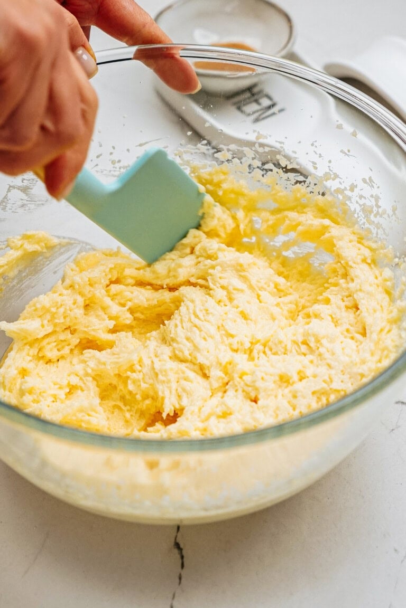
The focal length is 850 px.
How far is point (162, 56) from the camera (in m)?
0.540
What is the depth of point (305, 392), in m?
0.468
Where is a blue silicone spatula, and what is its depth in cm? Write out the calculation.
Position in the image: (141, 203)
Opposite edges: (37, 173), (200, 208)
Apparent size = √((200 - 37)² + (208 - 173)²) = 167 px
True size ≈ 10.5 cm
Distance = focal length × true size / apparent size = 850 × 10.5 / 167 = 53.4 cm
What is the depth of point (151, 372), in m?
0.501
